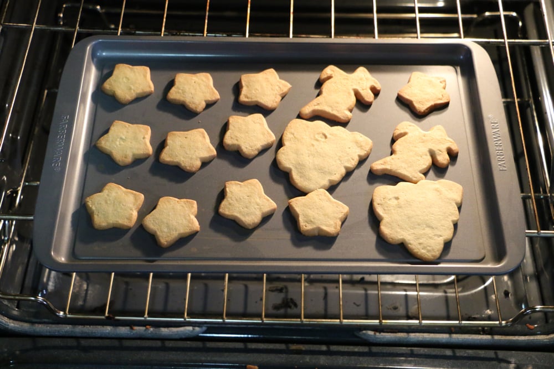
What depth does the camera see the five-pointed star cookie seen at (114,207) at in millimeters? ~607mm
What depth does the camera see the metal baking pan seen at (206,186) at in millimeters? ~628mm
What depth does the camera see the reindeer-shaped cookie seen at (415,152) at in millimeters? ~629mm
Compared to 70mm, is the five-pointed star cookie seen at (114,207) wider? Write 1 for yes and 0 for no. 0
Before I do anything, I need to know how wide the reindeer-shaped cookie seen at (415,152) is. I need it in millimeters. ~56mm
